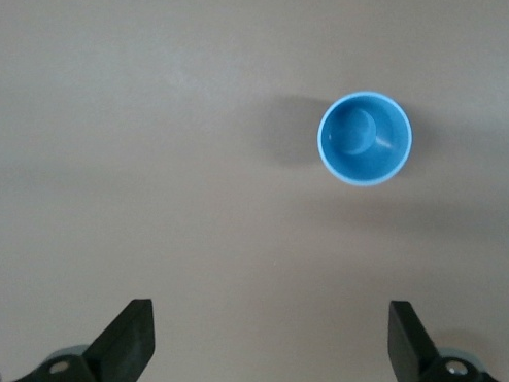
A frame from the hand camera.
Lining up with the cup — what's the left/right and up/down move for the gripper (millimeters)? -> 88 mm right / 83 mm up
What forward advance puts the fingertips level with the cup (millimeters)? -> 297 mm
